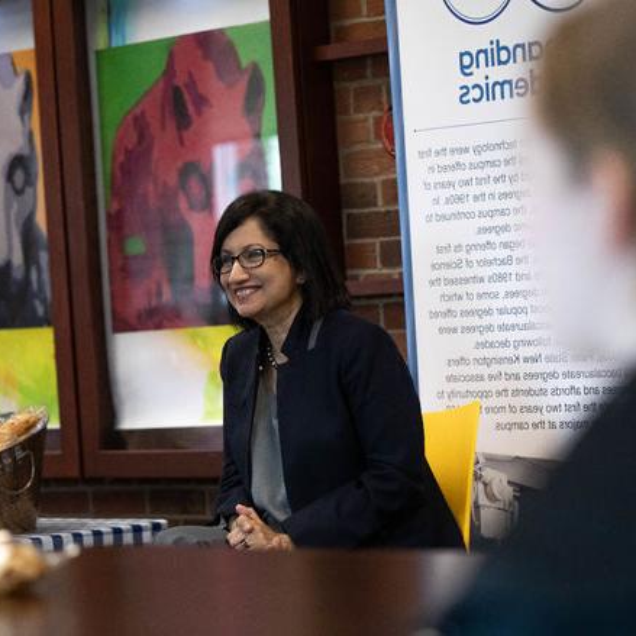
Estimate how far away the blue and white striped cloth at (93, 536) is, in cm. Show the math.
Edge pixels: (16, 535), (156, 535)
Actual size ≈ 35.7 cm
Apparent size = 156 − 16 = 140 px
Focal length ≈ 1540 px
Depth = focal length × actual size / apparent size = 1540 × 35.7 / 140 = 392.7 cm
